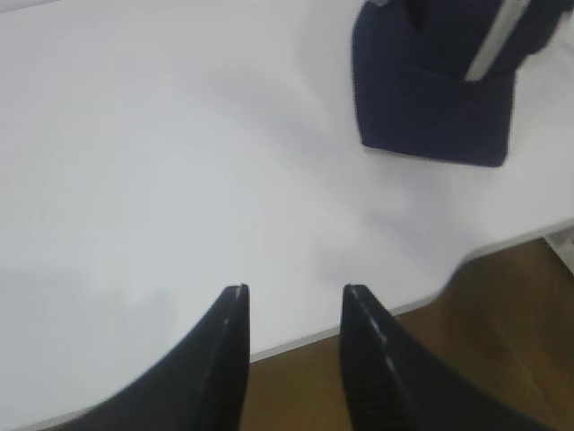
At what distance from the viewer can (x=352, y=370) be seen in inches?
4.04

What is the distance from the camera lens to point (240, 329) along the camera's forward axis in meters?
0.101

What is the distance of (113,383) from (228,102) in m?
0.305

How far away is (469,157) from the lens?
41.8cm

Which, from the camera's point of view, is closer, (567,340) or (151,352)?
(151,352)

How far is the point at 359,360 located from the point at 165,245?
0.308 meters

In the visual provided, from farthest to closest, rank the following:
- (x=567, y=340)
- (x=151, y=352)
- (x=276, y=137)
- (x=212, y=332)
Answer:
(x=567, y=340)
(x=276, y=137)
(x=151, y=352)
(x=212, y=332)

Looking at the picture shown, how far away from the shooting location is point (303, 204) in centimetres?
40.0

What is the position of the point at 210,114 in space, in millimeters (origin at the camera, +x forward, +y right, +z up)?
(483, -84, 95)

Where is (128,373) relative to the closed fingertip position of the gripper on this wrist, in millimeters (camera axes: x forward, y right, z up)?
(194, -114, -91)

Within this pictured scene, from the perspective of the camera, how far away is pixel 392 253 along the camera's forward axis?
0.366 meters

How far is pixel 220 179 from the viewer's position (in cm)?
42.4

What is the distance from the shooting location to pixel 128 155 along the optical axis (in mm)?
449

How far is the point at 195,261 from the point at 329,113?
0.218 m

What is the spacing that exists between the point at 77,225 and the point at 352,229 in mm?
244

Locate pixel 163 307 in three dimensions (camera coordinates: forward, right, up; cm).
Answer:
(34.4, -9.6, -8.3)

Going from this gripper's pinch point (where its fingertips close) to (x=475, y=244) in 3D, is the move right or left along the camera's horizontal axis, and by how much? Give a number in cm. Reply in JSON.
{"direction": "right", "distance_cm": 15.5}

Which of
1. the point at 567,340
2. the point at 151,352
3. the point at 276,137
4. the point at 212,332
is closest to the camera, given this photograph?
the point at 212,332

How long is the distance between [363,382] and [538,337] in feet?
3.701

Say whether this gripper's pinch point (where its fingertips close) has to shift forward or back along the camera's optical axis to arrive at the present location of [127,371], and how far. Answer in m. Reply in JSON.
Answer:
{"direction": "forward", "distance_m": 0.196}

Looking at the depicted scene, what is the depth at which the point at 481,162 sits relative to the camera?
0.418 metres

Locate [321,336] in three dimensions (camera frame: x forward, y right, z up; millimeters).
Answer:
(328, 25, -100)

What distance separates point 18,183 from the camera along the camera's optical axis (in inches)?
16.97

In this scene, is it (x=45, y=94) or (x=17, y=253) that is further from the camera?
(x=45, y=94)

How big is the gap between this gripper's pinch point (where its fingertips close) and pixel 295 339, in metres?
0.219

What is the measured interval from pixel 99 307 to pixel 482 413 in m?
0.336
